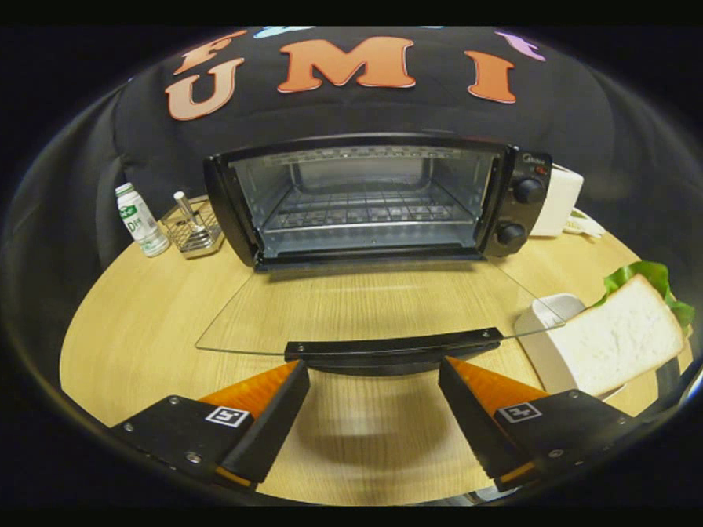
1. How far is the spot at (356,320) from me, looking through this camera? (Unit: metres)
Around 0.261m
2. Estimate how far from the lens the spot at (197,227) is. (Unit: metres)
Around 0.397m
3. Less than 0.2m from the camera: is that where the spot at (560,204) is? Reply YES or NO.
NO
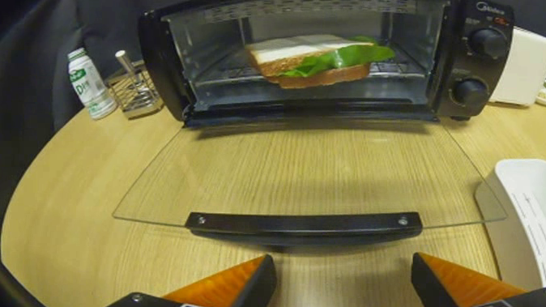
4. How far is the black toaster oven at (473,43) from me, looking through this camera? (Unit: metres)
Around 0.169m
5. Estimate how far from the lens the white box at (528,67) is. (Unit: metres)
Around 0.217m
6. Less than 0.1m from the camera: is that where the spot at (480,171) is? Reply YES or NO.
NO
